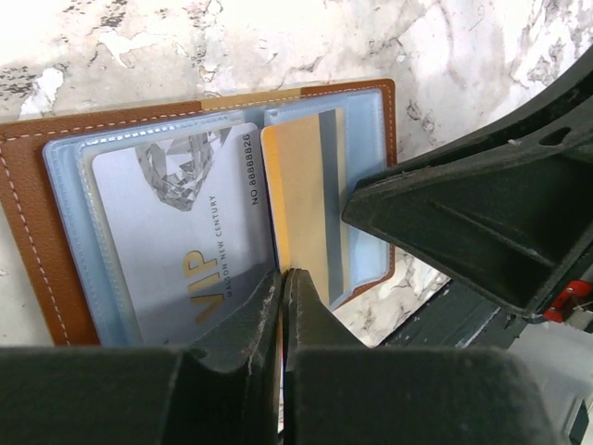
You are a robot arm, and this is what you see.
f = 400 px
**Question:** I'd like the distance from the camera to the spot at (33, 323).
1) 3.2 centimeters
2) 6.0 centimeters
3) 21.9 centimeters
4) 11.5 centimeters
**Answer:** 4)

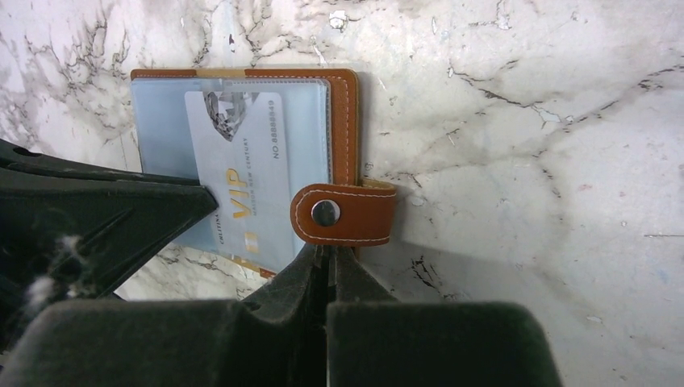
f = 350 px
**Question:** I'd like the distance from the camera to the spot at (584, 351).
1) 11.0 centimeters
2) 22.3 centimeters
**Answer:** 1)

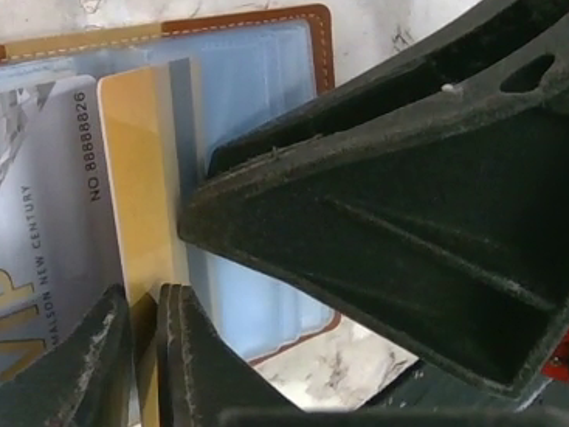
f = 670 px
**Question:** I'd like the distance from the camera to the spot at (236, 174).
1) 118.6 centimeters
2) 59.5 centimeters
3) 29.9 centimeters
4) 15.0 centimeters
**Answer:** 4)

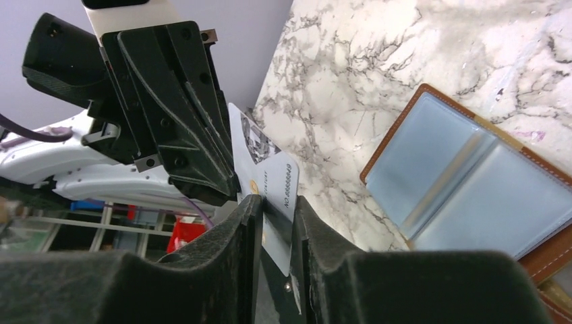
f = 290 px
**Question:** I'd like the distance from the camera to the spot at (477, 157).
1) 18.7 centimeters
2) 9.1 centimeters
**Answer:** 1)

